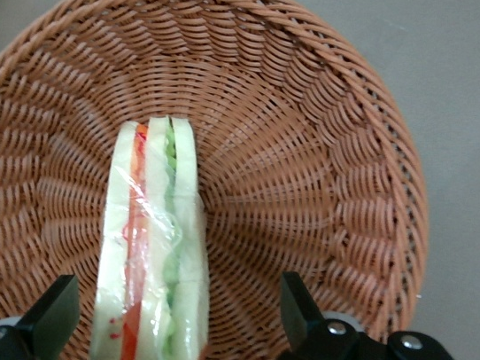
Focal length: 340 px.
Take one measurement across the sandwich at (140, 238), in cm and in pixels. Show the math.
Physical size ≈ 5.1 cm
Edges: (103, 237), (204, 241)
Size in the image = √((204 − 103)² + (241 − 237)²) = 101 px
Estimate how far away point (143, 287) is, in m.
0.154
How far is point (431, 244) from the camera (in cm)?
23.7
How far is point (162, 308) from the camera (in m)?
0.150
